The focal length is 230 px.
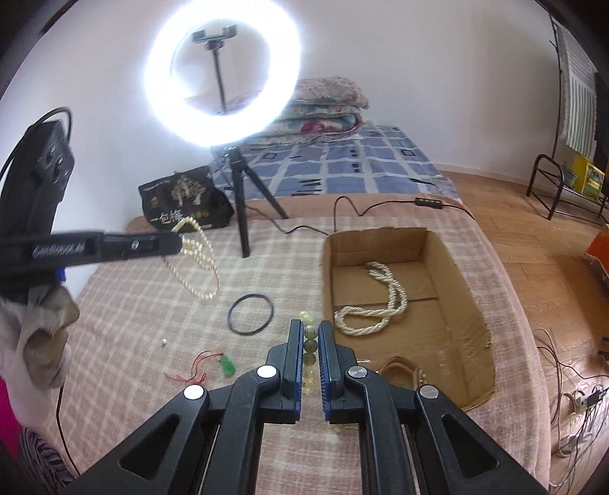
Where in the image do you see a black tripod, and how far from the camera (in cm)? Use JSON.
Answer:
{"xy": [238, 198], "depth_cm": 40.4}

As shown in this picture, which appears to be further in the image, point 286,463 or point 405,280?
point 405,280

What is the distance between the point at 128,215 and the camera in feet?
1.976

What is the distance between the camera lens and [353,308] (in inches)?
11.85

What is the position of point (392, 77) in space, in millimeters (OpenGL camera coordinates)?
(540, 1170, -1043)

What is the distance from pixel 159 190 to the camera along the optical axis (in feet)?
1.547

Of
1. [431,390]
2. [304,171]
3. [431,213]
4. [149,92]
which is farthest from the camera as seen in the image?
[304,171]

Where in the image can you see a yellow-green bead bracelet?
(309, 343)

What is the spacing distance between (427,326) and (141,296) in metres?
0.500

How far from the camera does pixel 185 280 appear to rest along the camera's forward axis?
15.75 inches

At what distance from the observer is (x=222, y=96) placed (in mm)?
287

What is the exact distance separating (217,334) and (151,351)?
12.3 centimetres

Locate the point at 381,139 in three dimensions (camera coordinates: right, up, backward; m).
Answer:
(0.376, 0.623, -1.008)

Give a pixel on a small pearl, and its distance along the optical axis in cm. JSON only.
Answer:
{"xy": [164, 343], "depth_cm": 30.1}

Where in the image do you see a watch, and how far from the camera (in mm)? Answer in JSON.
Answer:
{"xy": [400, 368], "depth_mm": 230}

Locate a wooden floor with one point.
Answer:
(552, 248)

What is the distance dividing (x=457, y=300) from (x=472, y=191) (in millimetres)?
1377

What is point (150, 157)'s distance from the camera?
660 millimetres

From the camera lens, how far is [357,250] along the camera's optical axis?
352mm

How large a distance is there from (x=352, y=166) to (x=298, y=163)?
0.203m

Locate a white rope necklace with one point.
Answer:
[401, 302]

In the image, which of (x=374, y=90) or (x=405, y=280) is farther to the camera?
(x=374, y=90)

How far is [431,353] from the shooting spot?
0.790ft
